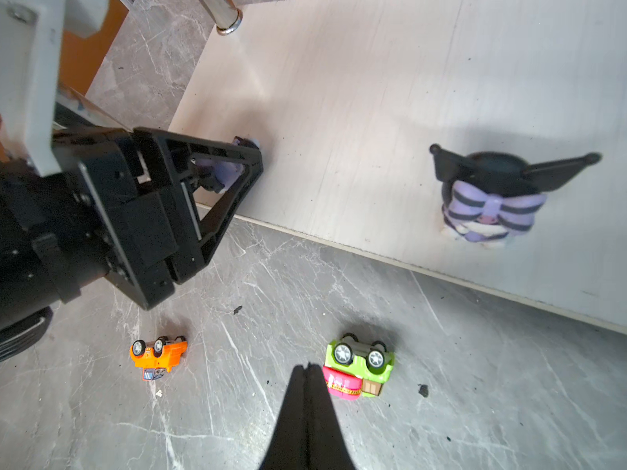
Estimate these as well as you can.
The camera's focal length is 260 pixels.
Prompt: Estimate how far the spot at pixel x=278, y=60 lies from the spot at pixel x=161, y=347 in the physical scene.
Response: 0.261 metres.

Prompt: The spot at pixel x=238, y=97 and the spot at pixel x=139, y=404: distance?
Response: 0.296 metres.

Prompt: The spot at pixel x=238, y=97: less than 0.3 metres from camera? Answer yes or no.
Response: Yes.

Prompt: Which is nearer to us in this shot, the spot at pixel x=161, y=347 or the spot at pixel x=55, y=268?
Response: The spot at pixel x=55, y=268.

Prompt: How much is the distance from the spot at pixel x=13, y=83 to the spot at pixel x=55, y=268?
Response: 0.066 metres.

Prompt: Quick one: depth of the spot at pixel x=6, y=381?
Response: 0.334 metres.

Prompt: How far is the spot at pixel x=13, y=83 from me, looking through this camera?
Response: 0.093 metres.

